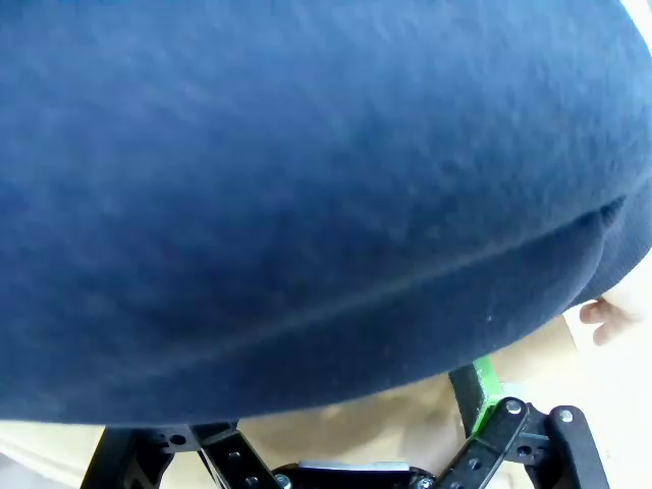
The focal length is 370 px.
How far is the point at (204,401) from me, looking through this camera? A rough figure will do.
7 centimetres.

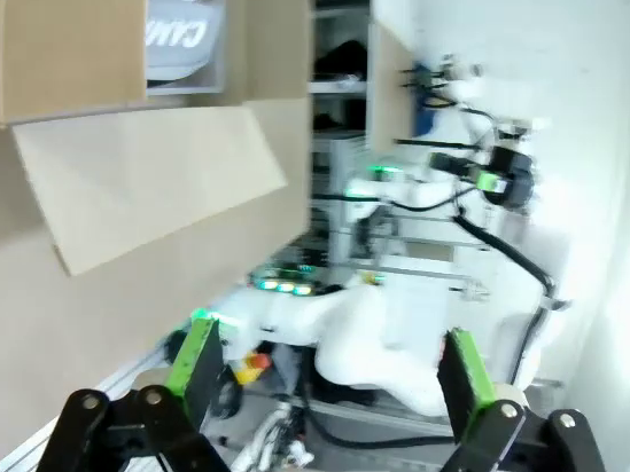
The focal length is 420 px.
How far is the point at (413,313) from me, looking through this camera? A rough figure will do.
199 centimetres.

